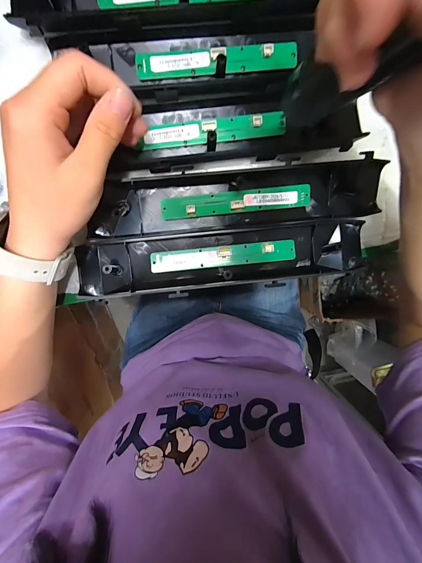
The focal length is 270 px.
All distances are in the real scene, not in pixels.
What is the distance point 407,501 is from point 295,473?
0.068 m

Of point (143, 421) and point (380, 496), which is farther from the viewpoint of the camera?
point (143, 421)

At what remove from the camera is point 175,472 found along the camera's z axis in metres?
0.210

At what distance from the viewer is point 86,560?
0.557ft

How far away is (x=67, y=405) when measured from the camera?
0.614m

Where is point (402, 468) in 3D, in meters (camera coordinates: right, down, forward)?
(0.133, 0.131, 0.187)

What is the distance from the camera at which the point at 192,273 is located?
0.273 meters

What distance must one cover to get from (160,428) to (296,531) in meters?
0.130

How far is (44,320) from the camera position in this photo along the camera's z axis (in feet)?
0.779

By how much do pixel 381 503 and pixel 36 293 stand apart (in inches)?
11.11

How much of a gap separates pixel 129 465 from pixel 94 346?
2.205 ft

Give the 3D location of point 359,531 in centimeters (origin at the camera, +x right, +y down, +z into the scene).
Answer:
(9.0, 15.2, 16.3)

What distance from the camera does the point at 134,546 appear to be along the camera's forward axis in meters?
0.174

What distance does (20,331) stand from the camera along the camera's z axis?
8.79 inches

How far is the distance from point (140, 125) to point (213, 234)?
109 millimetres

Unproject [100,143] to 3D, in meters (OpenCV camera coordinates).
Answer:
(-0.067, -0.084, 0.164)

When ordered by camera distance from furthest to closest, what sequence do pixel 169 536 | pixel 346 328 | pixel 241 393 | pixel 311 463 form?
pixel 346 328 → pixel 241 393 → pixel 311 463 → pixel 169 536

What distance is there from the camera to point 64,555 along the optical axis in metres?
0.174

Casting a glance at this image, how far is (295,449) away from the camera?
20.9cm

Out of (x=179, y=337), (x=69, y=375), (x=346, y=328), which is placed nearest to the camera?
(x=179, y=337)

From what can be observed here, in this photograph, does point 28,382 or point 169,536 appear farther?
point 28,382

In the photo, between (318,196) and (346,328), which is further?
(346,328)

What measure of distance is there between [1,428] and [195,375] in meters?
0.190
